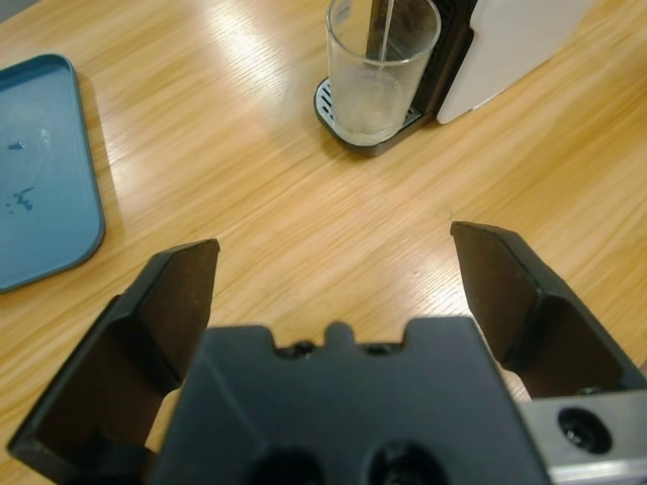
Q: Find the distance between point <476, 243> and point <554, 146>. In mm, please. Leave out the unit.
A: 277
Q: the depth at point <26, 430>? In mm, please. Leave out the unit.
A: 50
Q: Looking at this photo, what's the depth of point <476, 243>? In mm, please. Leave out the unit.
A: 104
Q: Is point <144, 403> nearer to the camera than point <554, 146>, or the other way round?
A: point <144, 403>
